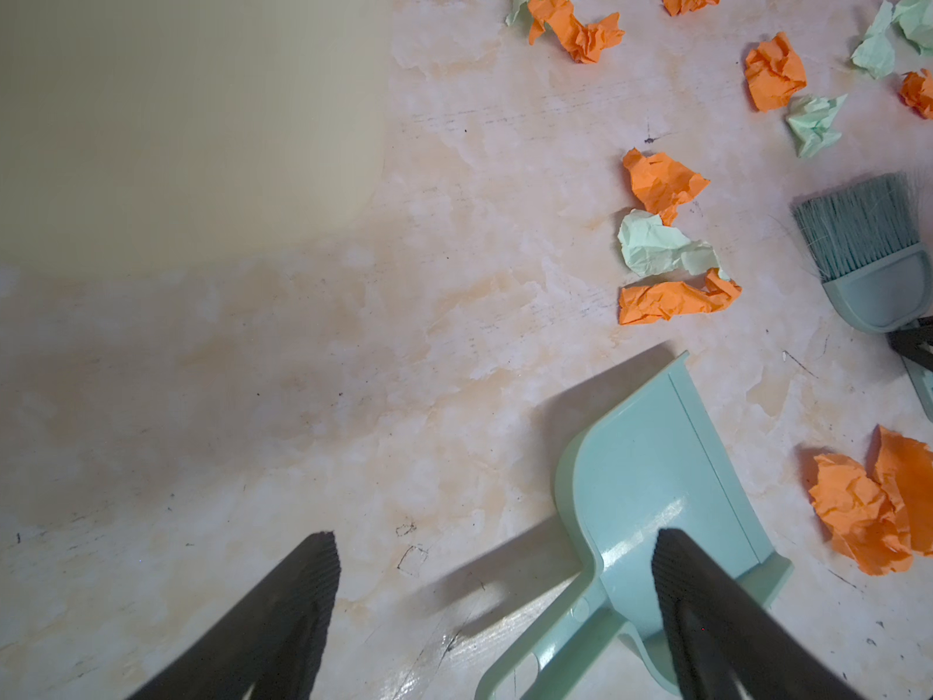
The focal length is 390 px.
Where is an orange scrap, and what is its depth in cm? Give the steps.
Location: (775, 69)
Opposite edges: (757, 47), (788, 101)
Size in the image = sqrt((788 - 757)^2 + (101 - 47)^2) = 62 px
True size ≈ 5.0 cm
Distance = focal length * true size / size in the image = 390 * 5.0 / 62 = 31.5 cm
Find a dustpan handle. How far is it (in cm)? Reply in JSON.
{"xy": [577, 611], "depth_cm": 18.9}
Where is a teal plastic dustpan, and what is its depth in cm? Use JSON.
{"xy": [644, 472], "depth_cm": 24.4}
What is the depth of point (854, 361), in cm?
30.5
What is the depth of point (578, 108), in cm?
28.2
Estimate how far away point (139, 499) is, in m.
0.18
